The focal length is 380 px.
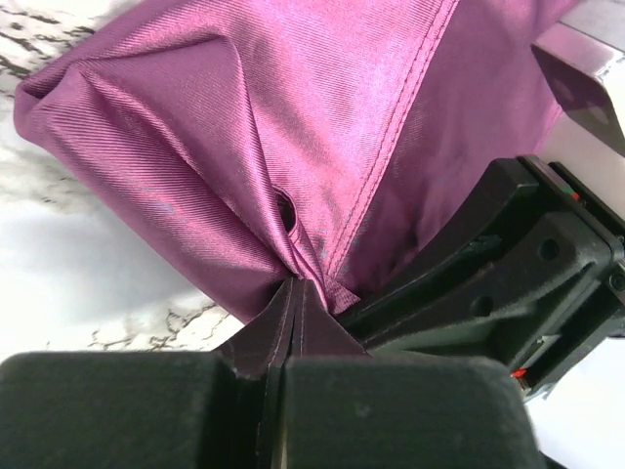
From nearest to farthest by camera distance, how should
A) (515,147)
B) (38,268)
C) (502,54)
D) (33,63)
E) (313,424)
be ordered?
(313,424) → (33,63) → (38,268) → (502,54) → (515,147)

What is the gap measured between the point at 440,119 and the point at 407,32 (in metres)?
0.047

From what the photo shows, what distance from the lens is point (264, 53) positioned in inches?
4.42

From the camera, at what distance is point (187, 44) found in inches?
3.94

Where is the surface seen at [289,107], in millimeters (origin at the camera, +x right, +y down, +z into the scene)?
(-9, -44, 127)

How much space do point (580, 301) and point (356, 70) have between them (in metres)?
0.117

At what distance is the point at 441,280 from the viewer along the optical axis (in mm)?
164

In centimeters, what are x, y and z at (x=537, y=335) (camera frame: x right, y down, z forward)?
(8.6, 3.7, 14.6)

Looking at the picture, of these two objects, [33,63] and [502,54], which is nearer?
[33,63]

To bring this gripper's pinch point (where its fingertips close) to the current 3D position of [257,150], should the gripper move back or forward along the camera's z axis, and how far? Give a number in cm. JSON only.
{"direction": "back", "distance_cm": 3.0}

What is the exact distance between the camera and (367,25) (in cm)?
12.9

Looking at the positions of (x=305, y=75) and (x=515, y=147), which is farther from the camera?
(x=515, y=147)

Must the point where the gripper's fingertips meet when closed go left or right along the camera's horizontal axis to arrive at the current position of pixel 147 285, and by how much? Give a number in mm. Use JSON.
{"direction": "left", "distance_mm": 51}

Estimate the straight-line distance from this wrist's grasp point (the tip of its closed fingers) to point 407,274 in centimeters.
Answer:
5.0

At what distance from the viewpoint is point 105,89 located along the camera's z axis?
0.092 meters

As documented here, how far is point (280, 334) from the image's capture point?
90mm

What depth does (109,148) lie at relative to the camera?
0.311 feet

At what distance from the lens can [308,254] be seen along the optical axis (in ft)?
0.500

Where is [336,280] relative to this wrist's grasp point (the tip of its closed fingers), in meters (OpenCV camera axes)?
(0.016, 0.001, 0.030)

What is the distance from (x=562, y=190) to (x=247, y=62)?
12.2 cm

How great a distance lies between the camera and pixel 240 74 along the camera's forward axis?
0.108 meters

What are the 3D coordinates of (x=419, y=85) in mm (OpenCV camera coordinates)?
(43, -63, 157)

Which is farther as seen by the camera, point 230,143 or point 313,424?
point 230,143

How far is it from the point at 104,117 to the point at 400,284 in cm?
12.6

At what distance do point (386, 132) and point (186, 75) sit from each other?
8.6 cm

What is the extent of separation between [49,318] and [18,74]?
7.0cm

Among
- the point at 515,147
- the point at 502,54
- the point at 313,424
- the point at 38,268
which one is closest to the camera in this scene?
the point at 313,424
